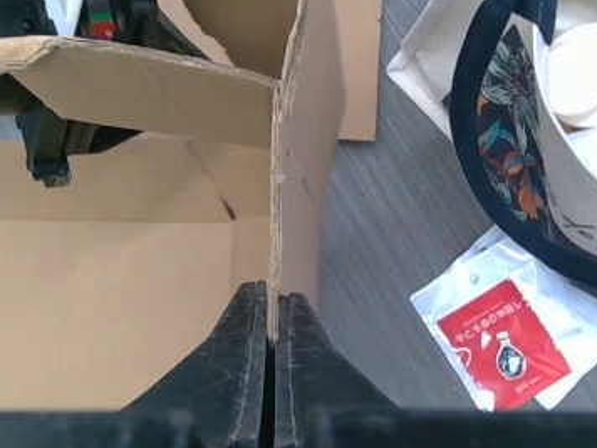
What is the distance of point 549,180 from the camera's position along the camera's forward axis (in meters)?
0.352

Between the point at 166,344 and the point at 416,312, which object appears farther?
the point at 416,312

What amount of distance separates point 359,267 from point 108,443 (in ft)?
1.515

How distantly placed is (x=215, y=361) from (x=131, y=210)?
0.307 m

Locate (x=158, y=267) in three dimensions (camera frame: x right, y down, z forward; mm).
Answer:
(-84, 26, 392)

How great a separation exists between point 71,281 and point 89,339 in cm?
3.8

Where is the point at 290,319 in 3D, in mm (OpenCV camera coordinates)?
(-1, 17, 120)

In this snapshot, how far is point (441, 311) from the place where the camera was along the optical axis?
0.486 meters

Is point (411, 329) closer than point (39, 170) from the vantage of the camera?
No

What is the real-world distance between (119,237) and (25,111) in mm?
169

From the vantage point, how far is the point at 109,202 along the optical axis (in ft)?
1.270

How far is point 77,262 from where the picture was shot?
1.326 feet

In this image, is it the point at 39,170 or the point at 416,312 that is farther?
the point at 416,312

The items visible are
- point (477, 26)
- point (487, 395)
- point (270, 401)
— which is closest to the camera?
point (270, 401)

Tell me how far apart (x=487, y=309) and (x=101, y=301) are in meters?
0.273

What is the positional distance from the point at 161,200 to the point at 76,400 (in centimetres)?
13.7

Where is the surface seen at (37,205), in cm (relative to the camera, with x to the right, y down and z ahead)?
(-16.2, -1.1, 40.3)

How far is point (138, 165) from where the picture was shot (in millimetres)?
355

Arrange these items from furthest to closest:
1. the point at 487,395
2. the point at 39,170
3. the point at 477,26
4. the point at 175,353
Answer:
the point at 487,395, the point at 175,353, the point at 477,26, the point at 39,170

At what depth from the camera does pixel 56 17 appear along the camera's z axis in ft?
0.631

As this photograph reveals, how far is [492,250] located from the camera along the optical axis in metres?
0.494

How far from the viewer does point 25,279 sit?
0.411 metres

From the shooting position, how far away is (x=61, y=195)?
1.276 ft
